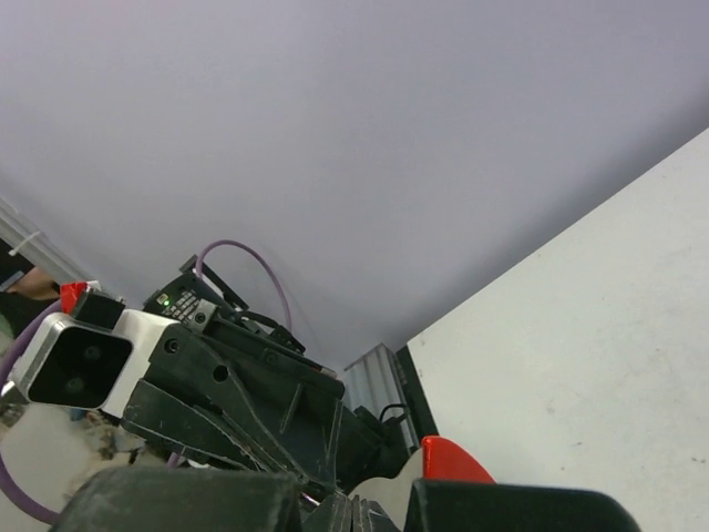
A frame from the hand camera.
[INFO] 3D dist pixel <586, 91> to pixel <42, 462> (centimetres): 229
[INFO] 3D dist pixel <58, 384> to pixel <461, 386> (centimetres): 48
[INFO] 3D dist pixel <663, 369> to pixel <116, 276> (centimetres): 71
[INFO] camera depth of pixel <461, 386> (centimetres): 58
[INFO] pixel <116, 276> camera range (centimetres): 67
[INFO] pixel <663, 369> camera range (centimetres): 42
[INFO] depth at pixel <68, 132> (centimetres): 58
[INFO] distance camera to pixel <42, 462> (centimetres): 180
